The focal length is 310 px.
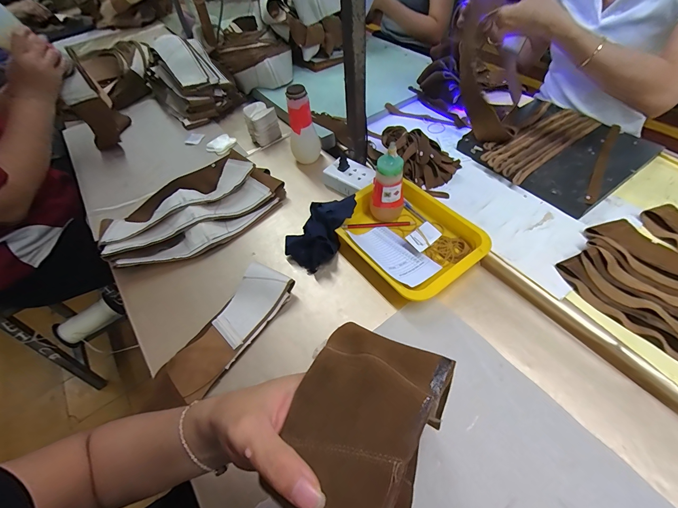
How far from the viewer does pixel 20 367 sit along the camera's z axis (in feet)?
3.959

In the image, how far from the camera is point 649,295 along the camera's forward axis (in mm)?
456

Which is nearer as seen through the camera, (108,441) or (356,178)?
(108,441)

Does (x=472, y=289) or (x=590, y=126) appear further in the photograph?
(x=590, y=126)

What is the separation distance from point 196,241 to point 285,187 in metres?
0.223

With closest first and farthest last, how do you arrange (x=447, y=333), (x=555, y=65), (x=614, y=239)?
(x=447, y=333)
(x=614, y=239)
(x=555, y=65)

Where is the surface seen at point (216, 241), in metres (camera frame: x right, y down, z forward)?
(-0.238, -0.024, 0.597)

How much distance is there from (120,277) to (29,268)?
34.8 centimetres

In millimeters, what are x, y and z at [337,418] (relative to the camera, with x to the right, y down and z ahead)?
(-1, 98, 182)

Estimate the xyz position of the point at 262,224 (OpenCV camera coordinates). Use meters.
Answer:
(-0.157, -0.060, 0.633)

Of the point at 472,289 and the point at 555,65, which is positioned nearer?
the point at 472,289

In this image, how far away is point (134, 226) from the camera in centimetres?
61.3

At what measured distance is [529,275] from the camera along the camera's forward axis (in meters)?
0.511

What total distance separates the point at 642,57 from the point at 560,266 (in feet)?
1.177

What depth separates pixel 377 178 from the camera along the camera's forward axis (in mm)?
544

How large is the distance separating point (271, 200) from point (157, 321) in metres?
0.313

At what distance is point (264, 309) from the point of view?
1.632 ft

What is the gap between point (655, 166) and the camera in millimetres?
648

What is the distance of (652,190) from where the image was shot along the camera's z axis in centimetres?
60.1

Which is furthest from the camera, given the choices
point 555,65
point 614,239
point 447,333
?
point 555,65

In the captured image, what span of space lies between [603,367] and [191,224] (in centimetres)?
70.4

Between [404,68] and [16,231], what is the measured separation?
1.161 meters

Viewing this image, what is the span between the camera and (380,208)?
603 millimetres
